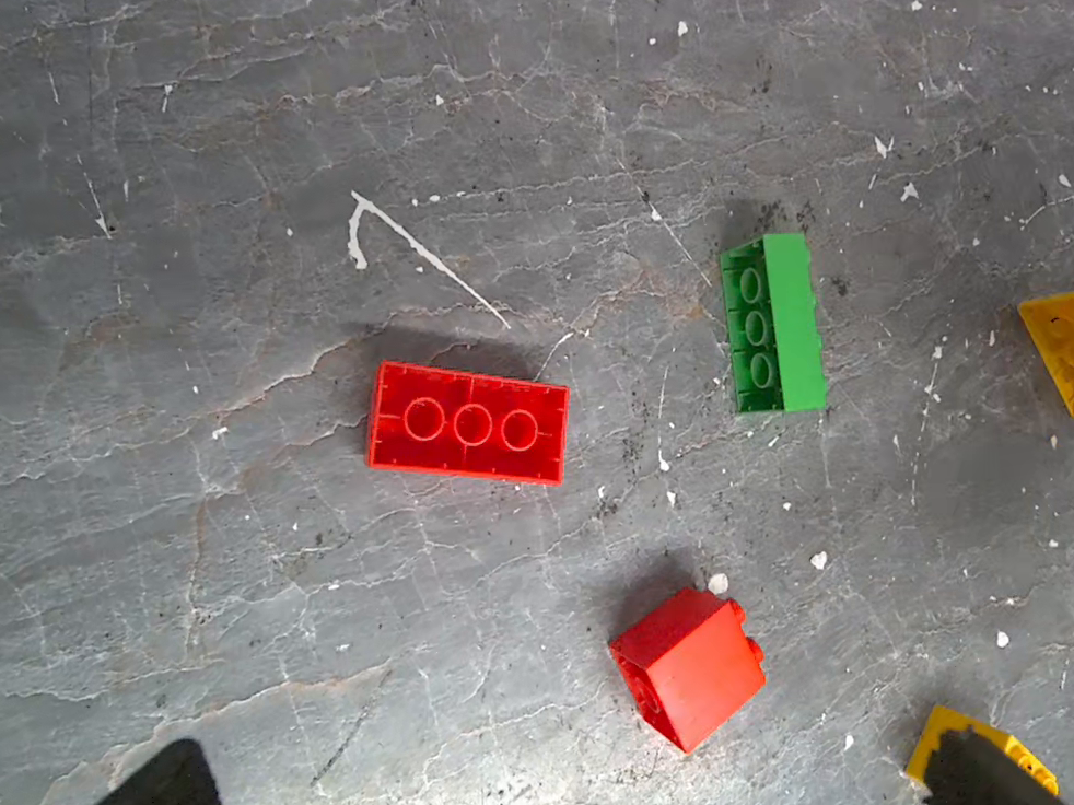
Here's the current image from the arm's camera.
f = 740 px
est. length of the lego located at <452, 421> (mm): 64
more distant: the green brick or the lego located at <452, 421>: green brick
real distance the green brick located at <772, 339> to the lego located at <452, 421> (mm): 128
